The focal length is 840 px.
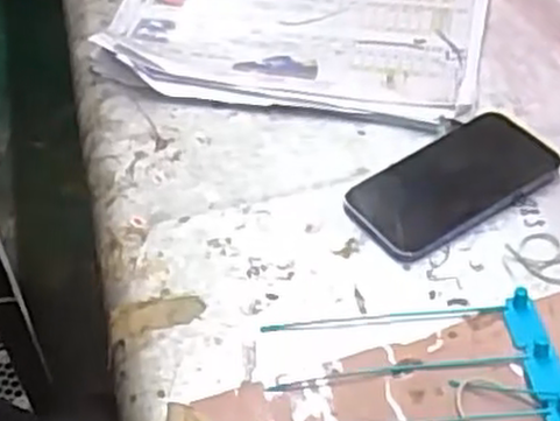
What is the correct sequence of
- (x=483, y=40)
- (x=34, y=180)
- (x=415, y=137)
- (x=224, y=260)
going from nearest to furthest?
(x=224, y=260)
(x=415, y=137)
(x=483, y=40)
(x=34, y=180)

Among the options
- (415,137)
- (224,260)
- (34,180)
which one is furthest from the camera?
(34,180)

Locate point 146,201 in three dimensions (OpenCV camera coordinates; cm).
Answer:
(-10.0, -0.7, 61.9)

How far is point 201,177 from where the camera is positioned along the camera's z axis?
0.63 meters

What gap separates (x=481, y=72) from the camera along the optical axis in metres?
0.70

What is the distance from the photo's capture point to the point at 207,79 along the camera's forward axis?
2.293ft

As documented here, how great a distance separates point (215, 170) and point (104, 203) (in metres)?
0.09

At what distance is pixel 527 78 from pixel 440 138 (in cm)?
10.7

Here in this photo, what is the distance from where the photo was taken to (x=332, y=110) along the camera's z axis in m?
0.67

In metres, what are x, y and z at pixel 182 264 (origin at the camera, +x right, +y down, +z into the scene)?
(-0.068, 0.037, 0.579)

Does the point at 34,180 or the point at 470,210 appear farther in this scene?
the point at 34,180

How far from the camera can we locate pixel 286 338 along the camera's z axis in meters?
0.54

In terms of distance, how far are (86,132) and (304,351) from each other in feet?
0.89

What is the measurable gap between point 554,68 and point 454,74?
0.283 ft

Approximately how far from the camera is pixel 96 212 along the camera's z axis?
0.62m

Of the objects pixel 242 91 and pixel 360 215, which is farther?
pixel 242 91

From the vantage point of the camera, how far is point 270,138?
2.167ft

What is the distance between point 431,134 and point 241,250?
0.18 m

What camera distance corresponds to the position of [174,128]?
66.9cm

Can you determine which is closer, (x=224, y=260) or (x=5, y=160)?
(x=224, y=260)

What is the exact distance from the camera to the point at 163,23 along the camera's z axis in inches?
29.60

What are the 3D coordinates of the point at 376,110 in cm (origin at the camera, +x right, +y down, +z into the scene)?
(7.3, -7.8, 67.1)

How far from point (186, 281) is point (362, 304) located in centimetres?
11.6
